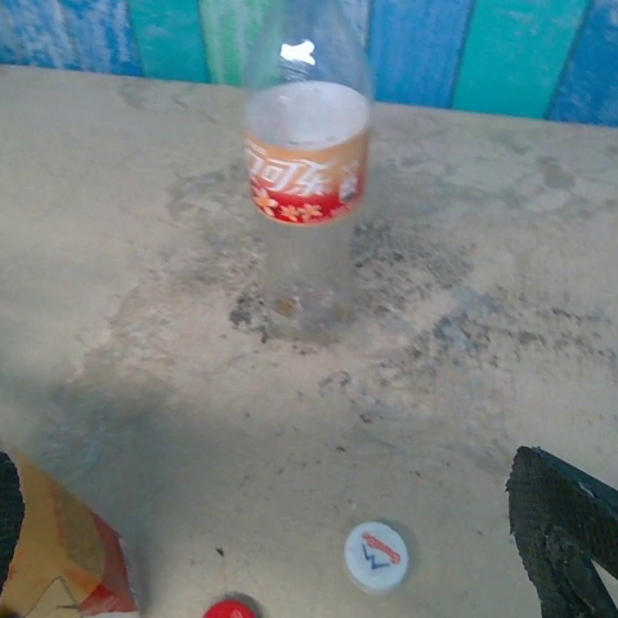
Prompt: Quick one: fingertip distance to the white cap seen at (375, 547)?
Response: Around 19.2 centimeters

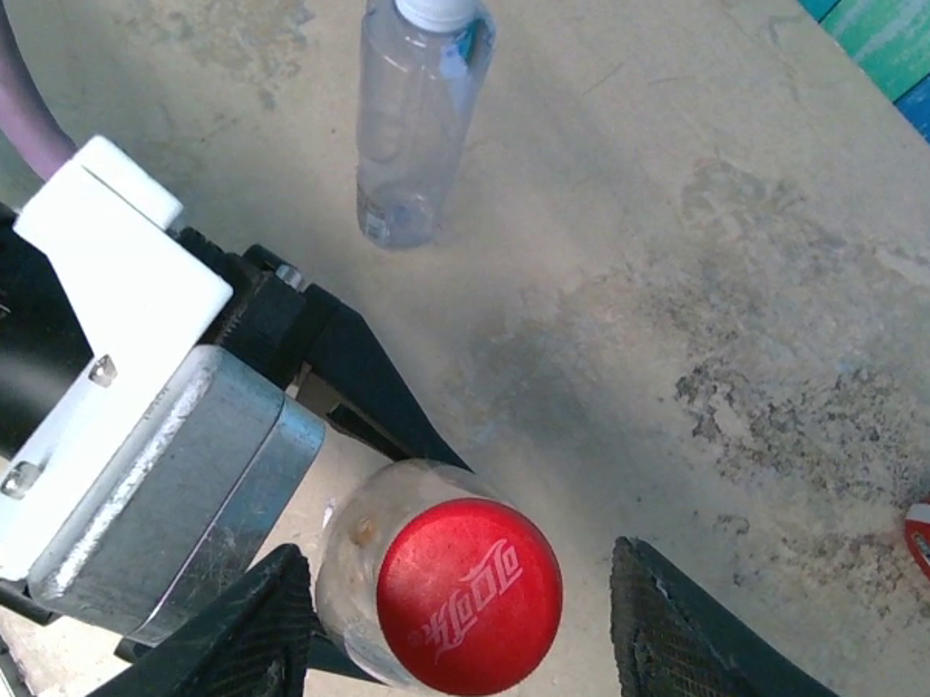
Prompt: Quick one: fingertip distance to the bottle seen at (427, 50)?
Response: Around 21.1 centimeters

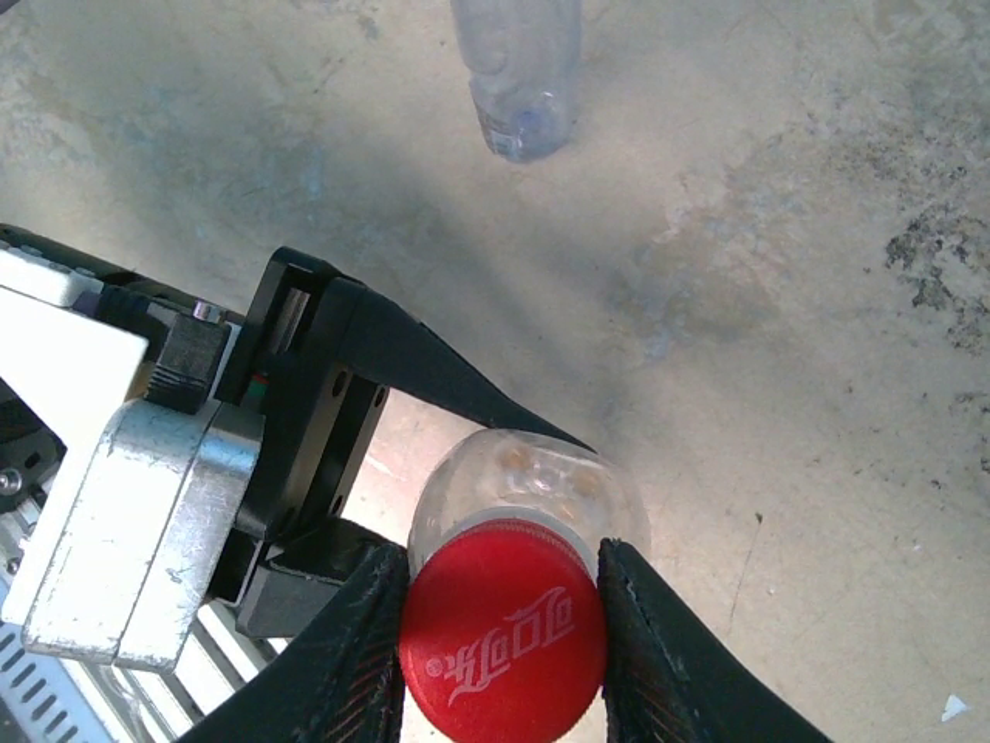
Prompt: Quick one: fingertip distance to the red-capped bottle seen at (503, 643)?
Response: Around 1.4 centimeters

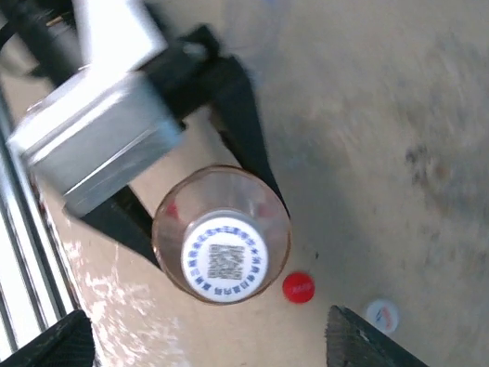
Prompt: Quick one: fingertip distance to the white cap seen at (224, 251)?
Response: Around 3.0 centimeters

